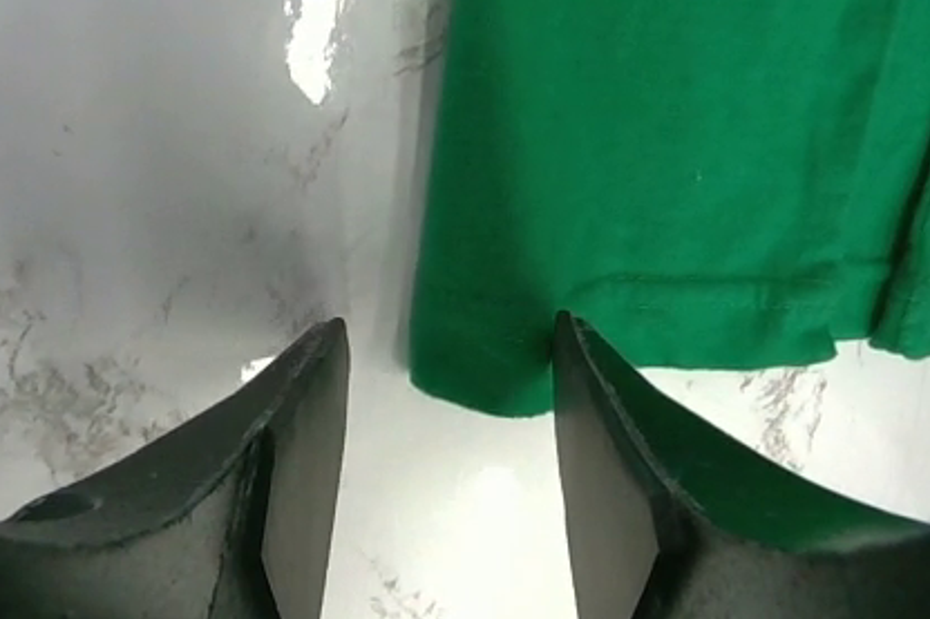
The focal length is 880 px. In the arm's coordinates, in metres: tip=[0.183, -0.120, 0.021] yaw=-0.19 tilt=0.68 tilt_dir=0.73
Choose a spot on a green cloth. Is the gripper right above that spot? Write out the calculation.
Green cloth: pixel (803, 68)
Spot straight below the gripper: (424, 322)
Error right in the picture ≈ 0.080 m
Error up in the picture ≈ 0.040 m
Picture right, in the arm's axes = (cos(yaw), sin(yaw)) = (cos(-0.19), sin(-0.19)) = (0.982, -0.189)
Picture up, in the arm's axes = (-sin(yaw), cos(yaw)) = (0.189, 0.982)
Move = error right × picture right + error up × picture up = 0.080 × (0.982, -0.189) + 0.040 × (0.189, 0.982) = (0.086, 0.024) m
Target = tip + move = (0.183, -0.120) + (0.086, 0.024) = (0.269, -0.096) m
Distance to move = √(0.086² + 0.024²) = 0.089 m
Lined up (within 0.02 m)? 0.089 ≥ 0.02, so no
